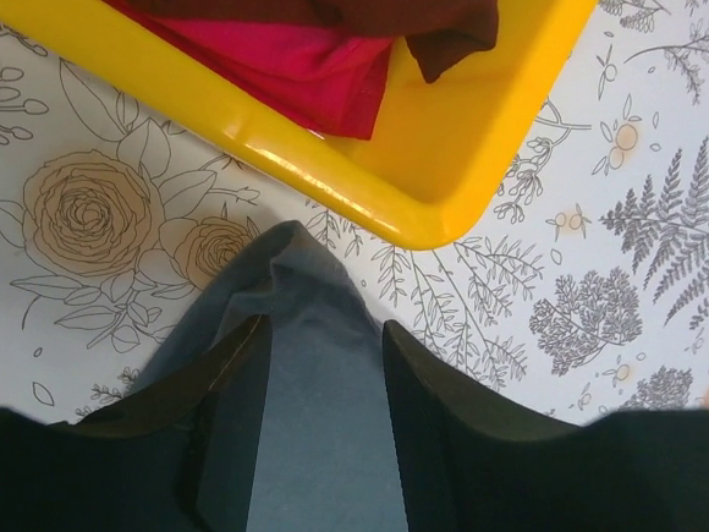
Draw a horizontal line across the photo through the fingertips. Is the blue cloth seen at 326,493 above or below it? below
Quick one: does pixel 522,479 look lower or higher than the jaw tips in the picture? lower
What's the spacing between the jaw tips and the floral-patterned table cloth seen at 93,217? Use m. 0.079 meters
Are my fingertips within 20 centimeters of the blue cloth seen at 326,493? yes
